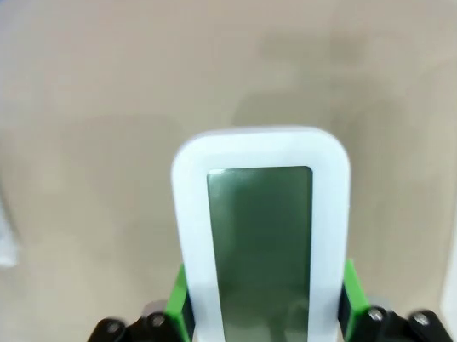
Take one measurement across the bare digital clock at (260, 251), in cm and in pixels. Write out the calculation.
True size ≈ 6.0 cm
Endpoints: (183, 253), (344, 249)
Size in the image = √((344 - 183)² + (253 - 249)²) = 161 px
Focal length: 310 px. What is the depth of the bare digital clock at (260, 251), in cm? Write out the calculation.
Distance = focal length × true size / size in the image = 310 × 6.0 / 161 = 11.6 cm
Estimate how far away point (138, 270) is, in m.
0.283
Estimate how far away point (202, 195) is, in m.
0.106
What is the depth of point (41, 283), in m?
0.292
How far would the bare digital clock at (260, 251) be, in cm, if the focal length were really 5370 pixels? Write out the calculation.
Distance = focal length × true size / size in the image = 5370 × 6.0 / 161 = 200.1 cm
